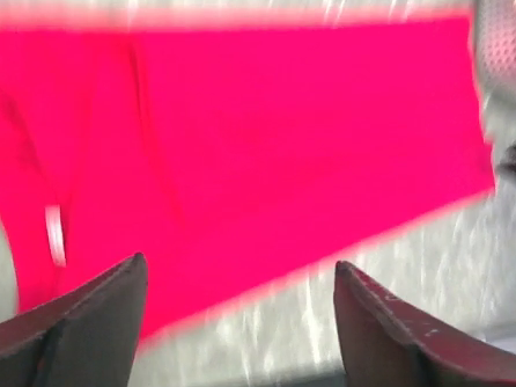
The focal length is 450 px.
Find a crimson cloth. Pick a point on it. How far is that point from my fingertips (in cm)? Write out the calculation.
Where the fingertips would meet: at (239, 269), depth ≈ 14.9 cm
Crimson cloth: at (231, 153), depth ≈ 41.5 cm
Forward = object depth - fingertip depth = 41.5 - 14.9 = 26.6 cm
Right of the fingertips ≈ -1.7 cm
Down from the fingertips ≈ -7.4 cm
Total distance = √(forward² + right² + down²) = √(26.6² + (-1.7)² + (-7.4)²) = 27.7 cm
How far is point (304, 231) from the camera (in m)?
0.47
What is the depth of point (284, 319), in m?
0.46
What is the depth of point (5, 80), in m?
0.30
